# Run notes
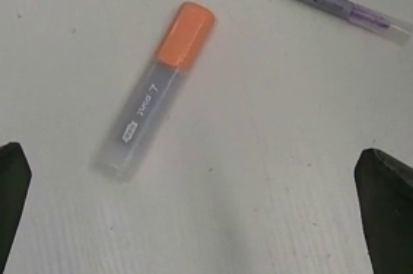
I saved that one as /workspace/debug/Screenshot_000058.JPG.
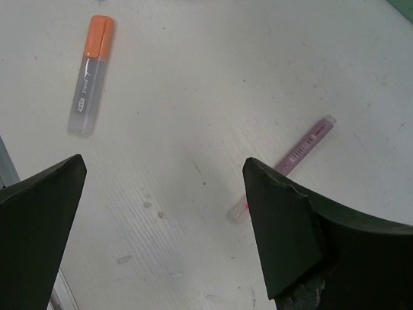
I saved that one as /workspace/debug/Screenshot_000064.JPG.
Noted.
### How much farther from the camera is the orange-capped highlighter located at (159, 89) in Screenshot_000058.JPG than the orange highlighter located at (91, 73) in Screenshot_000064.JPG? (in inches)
2.4 in.

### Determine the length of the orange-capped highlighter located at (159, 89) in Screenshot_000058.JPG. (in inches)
4.6 in.

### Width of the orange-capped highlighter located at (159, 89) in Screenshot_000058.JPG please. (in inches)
1.0 in.

